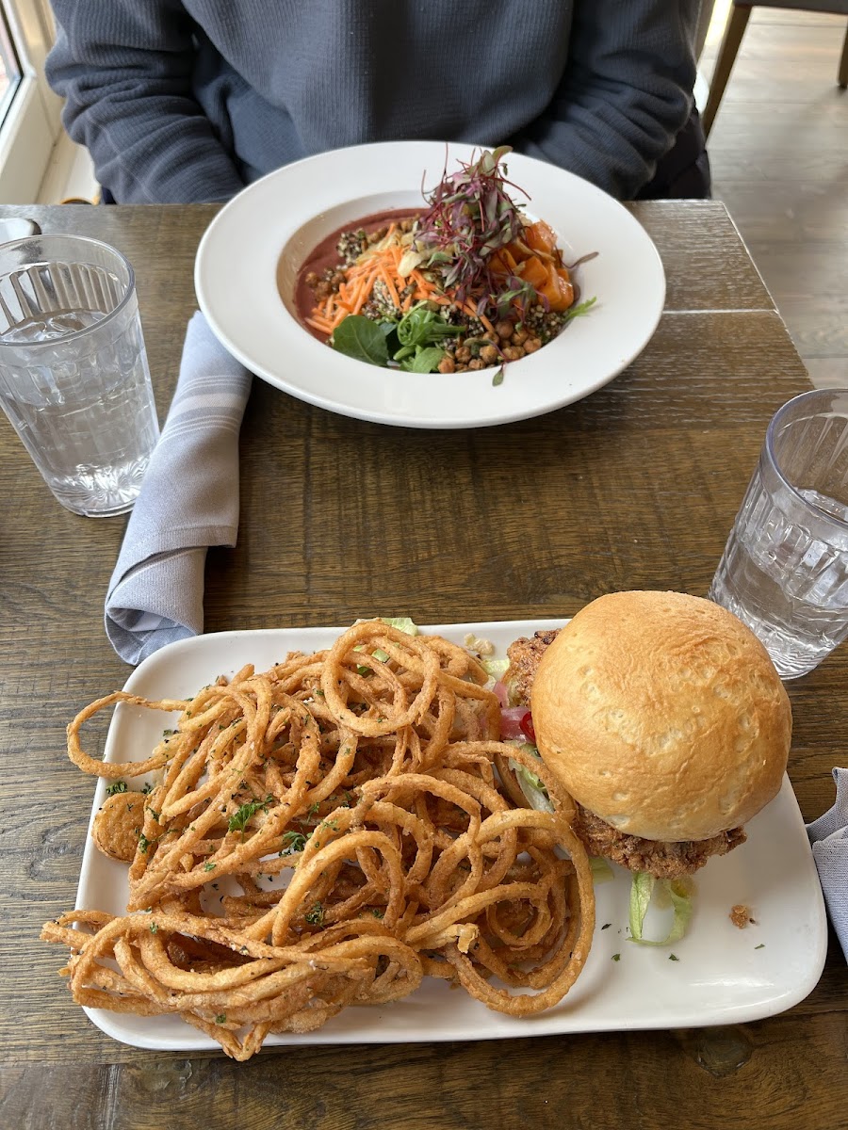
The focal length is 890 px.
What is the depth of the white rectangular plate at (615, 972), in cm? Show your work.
Edges: (79, 870), (809, 841)
Real size ≈ 26.7 cm
Size in pixels = √((809 - 79)² + (870 - 841)²) = 731 px
Depth = focal length · real size / size in pixels = 890 · 26.7 / 731 = 32.5 cm
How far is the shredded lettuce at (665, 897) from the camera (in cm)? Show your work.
Edges: (651, 875), (651, 946)
Real size ≈ 2.7 cm
Size in pixels = 946 - 875 = 71 px
Depth = focal length · real size / size in pixels = 890 · 2.7 / 71 = 33.8 cm
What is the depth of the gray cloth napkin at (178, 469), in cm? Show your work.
Edges: (225, 349), (130, 664)
Real size ≈ 16.9 cm
Size in pixels = √((225 - 130)² + (664 - 349)²) = 329 px
Depth = focal length · real size / size in pixels = 890 · 16.9 / 329 = 45.7 cm
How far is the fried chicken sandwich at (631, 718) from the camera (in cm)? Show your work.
Edges: (593, 601), (725, 853)
Real size ≈ 10.1 cm
Size in pixels = √((725 - 593)² + (853 - 601)²) = 284 px
Depth = focal length · real size / size in pixels = 890 · 10.1 / 284 = 31.7 cm
